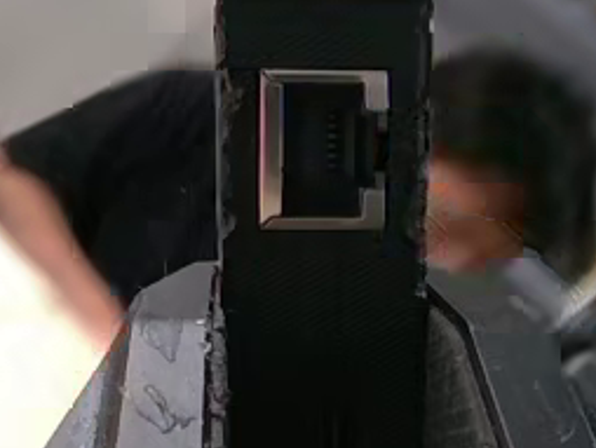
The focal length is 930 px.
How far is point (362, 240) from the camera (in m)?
0.09
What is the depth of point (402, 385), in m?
0.09
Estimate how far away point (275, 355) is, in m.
0.09
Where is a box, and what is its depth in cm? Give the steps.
Position in the image: (320, 360)
Endpoints: (221, 287), (425, 287)
Size in the image = 425 − 221 = 204 px
Physical size ≈ 1.9 cm
Distance = focal length × physical size ÷ size in the image = 930 × 1.9 ÷ 204 = 8.7 cm
